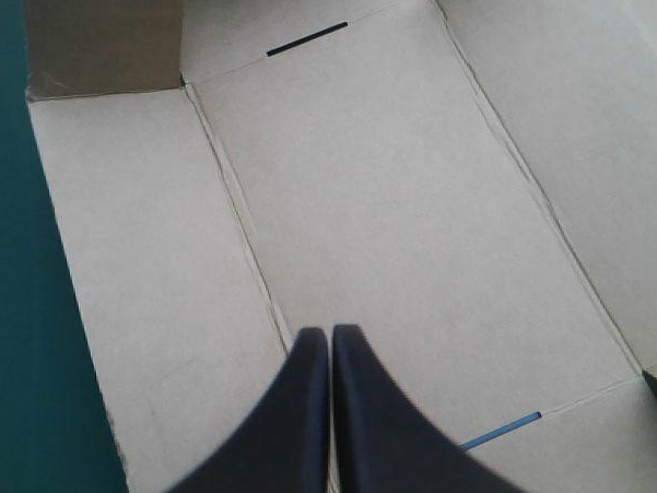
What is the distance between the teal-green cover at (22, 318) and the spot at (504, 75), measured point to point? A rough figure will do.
345 millimeters or so.
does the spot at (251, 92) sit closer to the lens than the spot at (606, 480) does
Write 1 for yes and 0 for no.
0
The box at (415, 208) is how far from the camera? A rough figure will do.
It's roughly 337 millimeters from the lens.
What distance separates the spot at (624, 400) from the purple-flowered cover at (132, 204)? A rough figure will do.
There isn't a purple-flowered cover in this view.
